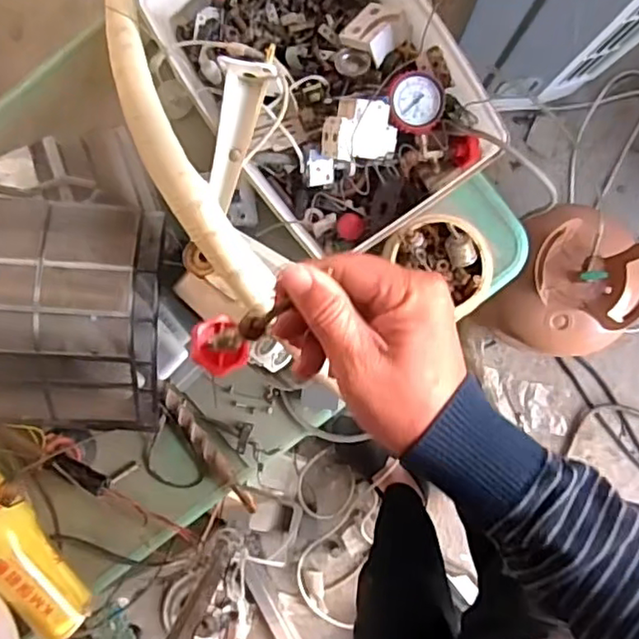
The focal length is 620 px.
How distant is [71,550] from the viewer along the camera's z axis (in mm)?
857

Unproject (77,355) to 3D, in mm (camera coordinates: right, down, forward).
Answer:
(-272, 40, 702)

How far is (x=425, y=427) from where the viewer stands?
325 mm

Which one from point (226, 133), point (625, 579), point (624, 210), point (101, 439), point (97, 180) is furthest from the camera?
point (624, 210)

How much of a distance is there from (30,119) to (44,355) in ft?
1.04

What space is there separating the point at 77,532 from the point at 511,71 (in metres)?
0.99

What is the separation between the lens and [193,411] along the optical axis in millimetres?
820

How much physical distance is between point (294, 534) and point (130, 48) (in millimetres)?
1002

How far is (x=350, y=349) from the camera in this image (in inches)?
12.65

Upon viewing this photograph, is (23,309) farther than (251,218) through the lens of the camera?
No

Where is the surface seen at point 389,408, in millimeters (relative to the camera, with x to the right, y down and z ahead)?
(36, 46, 322)

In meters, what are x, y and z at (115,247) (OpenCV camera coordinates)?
(-0.226, -0.080, 0.691)

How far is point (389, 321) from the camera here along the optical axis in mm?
329

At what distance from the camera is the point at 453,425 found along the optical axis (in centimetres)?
32.7

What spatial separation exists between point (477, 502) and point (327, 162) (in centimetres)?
47.0

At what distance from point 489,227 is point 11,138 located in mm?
622

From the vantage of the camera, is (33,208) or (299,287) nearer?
(299,287)

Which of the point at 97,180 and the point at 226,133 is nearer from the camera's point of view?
the point at 226,133

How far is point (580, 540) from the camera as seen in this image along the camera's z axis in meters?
0.31

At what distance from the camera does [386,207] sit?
720 mm

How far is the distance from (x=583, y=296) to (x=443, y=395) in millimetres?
686

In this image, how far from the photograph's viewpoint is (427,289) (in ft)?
1.05

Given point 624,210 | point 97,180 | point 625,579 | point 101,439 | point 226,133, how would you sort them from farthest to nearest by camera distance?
point 624,210 → point 101,439 → point 97,180 → point 226,133 → point 625,579
